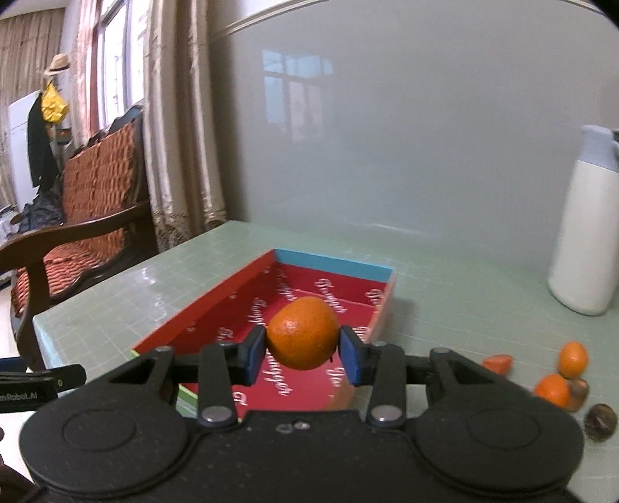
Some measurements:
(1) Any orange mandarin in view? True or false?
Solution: true
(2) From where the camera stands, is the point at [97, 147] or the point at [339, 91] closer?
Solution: the point at [339, 91]
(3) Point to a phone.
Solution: I don't see any phone in this image.
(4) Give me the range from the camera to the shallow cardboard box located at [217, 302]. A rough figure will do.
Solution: 12 inches
